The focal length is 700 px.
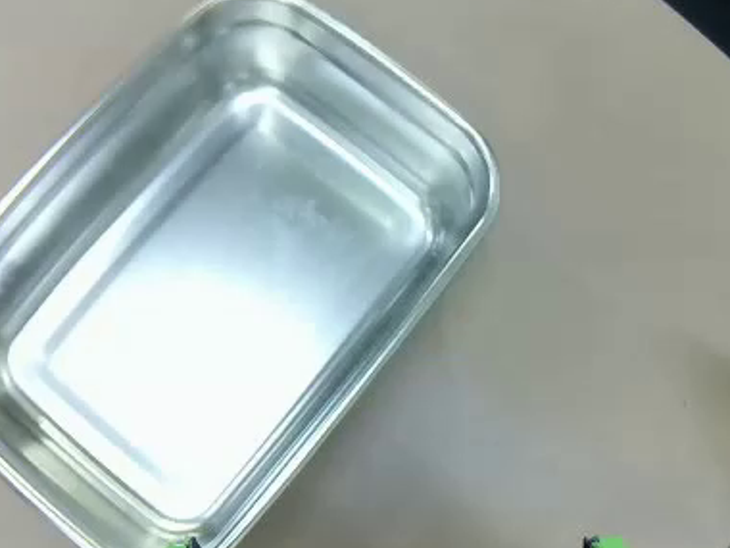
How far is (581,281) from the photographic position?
28.2 cm

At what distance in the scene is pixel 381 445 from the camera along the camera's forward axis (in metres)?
0.254

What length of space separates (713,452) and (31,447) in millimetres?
278

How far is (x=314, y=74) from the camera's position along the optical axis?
0.260 metres

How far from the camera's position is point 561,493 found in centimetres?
25.8

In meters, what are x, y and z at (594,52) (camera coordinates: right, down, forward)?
(0.111, -0.108, 0.314)

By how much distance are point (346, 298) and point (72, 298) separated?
0.106 m

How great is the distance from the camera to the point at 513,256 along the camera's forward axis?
0.921ft

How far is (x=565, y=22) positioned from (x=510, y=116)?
0.220 feet

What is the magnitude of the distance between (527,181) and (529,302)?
0.174 ft

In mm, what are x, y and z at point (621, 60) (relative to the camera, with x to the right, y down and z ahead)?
(125, -106, 316)

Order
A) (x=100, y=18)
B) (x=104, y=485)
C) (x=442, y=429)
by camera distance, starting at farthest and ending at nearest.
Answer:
(x=100, y=18)
(x=442, y=429)
(x=104, y=485)

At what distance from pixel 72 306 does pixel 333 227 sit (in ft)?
0.347

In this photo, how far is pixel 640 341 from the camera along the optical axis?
27.9 cm

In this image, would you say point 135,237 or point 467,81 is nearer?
point 135,237

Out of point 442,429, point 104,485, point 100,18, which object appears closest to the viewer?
point 104,485

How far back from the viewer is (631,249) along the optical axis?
0.951 ft

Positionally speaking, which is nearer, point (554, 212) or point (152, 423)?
point (152, 423)

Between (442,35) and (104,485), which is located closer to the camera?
(104,485)

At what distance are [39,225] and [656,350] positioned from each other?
0.247 m

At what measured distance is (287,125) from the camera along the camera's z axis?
0.280 meters

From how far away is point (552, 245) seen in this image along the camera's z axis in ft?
0.933

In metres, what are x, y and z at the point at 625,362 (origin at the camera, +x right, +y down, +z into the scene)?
(0.109, 0.035, 0.276)
